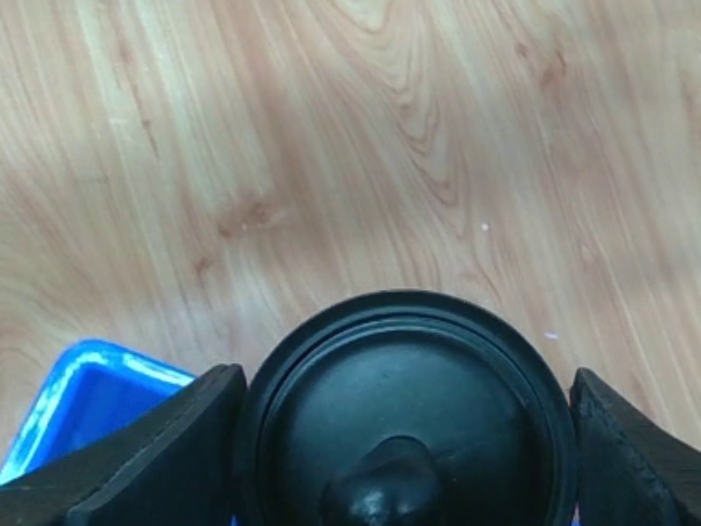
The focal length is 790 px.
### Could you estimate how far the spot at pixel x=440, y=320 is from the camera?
Roughly 13.5 centimeters

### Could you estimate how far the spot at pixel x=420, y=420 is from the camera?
Roughly 13.0 centimeters

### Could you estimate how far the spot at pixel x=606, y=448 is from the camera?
Roughly 10.7 centimeters

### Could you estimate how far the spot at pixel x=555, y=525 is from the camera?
Roughly 12.9 centimeters

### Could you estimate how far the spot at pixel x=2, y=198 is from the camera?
Roughly 38.4 centimeters

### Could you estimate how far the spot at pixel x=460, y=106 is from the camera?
Roughly 41.2 centimeters

